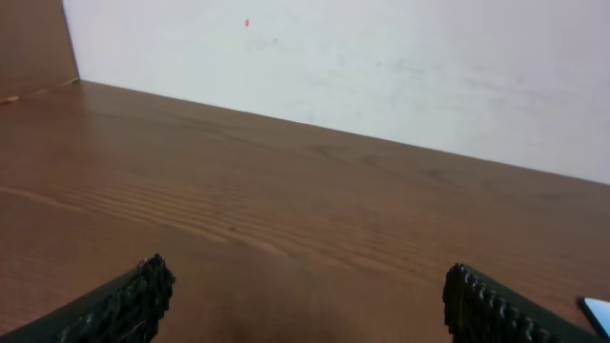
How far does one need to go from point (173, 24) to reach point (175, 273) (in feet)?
1.52

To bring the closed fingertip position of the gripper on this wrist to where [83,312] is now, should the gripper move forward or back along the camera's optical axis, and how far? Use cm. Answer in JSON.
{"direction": "back", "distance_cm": 2.9}

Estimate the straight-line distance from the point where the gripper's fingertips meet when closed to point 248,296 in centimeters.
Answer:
20.0

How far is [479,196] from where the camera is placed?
483 mm

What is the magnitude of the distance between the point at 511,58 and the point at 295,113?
38.0cm

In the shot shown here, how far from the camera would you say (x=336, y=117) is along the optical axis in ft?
1.96

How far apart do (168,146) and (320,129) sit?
10.85 inches

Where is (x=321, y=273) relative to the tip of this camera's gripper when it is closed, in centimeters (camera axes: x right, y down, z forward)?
(1.5, 6.8, 21.2)

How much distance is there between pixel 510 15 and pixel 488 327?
56.5 cm

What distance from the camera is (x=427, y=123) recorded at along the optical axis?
0.58 m

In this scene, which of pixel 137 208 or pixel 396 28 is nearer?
pixel 137 208

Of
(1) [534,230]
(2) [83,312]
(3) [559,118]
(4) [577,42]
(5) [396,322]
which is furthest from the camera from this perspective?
(3) [559,118]

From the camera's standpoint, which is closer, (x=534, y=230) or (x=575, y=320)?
(x=575, y=320)

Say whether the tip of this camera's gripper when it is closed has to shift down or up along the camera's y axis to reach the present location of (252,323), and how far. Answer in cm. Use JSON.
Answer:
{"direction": "down", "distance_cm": 9.1}

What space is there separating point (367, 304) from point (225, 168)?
0.26m

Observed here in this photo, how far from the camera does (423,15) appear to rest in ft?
1.63

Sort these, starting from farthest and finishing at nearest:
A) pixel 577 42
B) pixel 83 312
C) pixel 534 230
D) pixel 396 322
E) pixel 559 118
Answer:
pixel 559 118 > pixel 577 42 > pixel 534 230 > pixel 396 322 > pixel 83 312

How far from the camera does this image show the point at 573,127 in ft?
1.80

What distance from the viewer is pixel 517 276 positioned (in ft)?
1.14

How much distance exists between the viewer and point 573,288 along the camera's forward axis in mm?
346

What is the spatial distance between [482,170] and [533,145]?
111mm

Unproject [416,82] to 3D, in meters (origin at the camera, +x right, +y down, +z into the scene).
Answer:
(0.193, -0.158, 0.545)

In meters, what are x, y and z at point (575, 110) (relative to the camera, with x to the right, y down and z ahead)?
(0.468, -0.106, 0.537)

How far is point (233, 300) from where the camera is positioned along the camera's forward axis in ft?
0.88

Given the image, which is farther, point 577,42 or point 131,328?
point 577,42

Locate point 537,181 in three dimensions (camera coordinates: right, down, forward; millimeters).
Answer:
(419, 18, 560)

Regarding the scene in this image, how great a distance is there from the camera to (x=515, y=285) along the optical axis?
1.102ft
